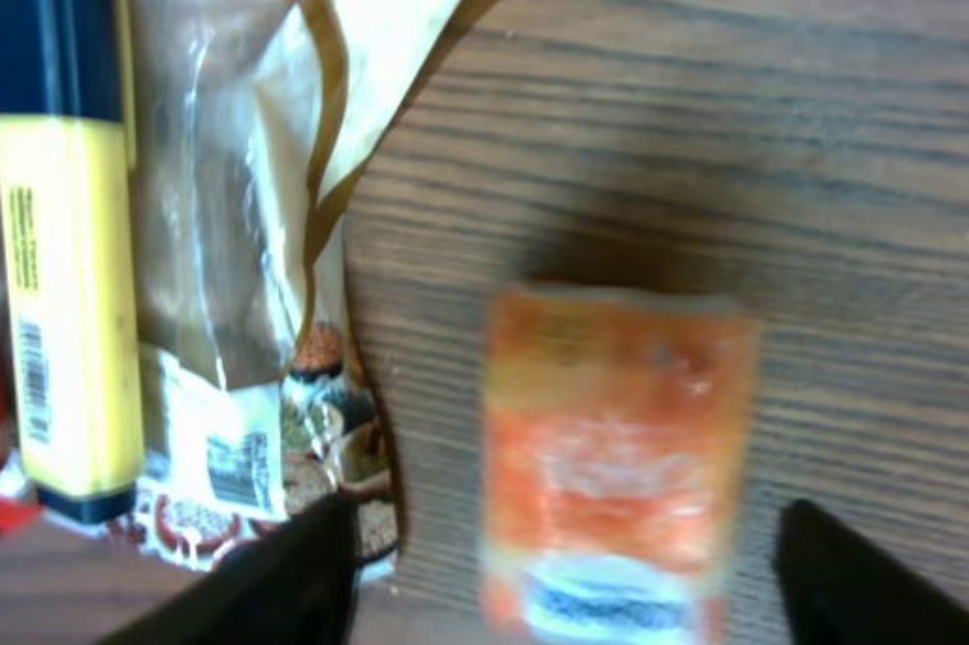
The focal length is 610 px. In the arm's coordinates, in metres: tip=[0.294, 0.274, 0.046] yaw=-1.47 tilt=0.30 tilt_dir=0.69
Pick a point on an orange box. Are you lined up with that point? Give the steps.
Orange box: at (619, 393)
Spot straight below the gripper: (599, 448)
Gap right in the picture ≈ 0.004 m
Gap up in the picture ≈ 0.012 m
Picture right, in the arm's axes = (cos(yaw), sin(yaw)) = (cos(-1.47), sin(-1.47)) = (0.101, -0.995)
Picture up, in the arm's axes = (-sin(yaw), cos(yaw)) = (0.995, 0.101)
Move = gap right × picture right + gap up × picture up = 0.004 × (0.101, -0.995) + 0.012 × (0.995, 0.101) = (0.012, -0.003) m
Goal = tip + move = (0.294, 0.274) + (0.012, -0.003) = (0.306, 0.271) m
Distance to move = √(0.012² + (-0.003)²) = 0.012 m
Lined up (within 0.02 m)? 0.012 < 0.02, so yes
